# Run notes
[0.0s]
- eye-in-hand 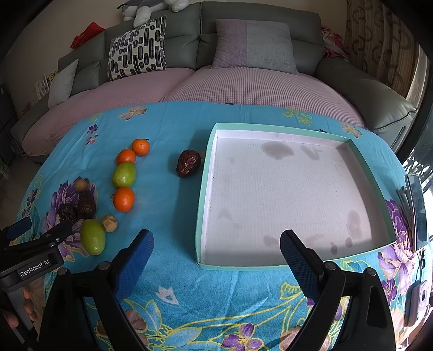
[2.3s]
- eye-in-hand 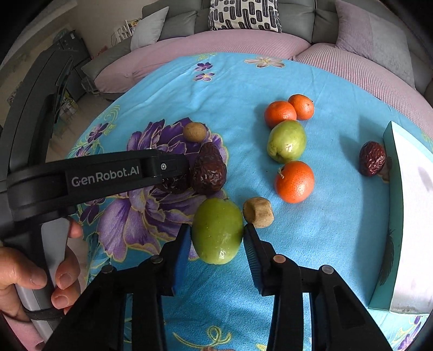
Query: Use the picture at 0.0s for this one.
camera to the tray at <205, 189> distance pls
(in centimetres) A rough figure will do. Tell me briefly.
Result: 20 centimetres or so.
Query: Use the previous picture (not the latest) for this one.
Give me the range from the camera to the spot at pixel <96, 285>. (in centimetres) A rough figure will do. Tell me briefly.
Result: 5 centimetres.
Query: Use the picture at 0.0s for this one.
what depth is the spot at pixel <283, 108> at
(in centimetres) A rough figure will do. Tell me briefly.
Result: Maybe 37 centimetres.
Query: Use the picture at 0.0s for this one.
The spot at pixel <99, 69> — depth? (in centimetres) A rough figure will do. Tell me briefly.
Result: Depth: 79 centimetres.
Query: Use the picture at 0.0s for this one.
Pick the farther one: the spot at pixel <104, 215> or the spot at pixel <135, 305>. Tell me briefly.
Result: The spot at pixel <104, 215> is farther.
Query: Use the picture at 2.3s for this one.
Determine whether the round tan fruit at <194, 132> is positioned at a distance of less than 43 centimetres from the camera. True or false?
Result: true
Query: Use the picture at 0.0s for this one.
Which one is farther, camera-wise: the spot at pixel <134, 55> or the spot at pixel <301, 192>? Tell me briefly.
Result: The spot at pixel <134, 55> is further away.
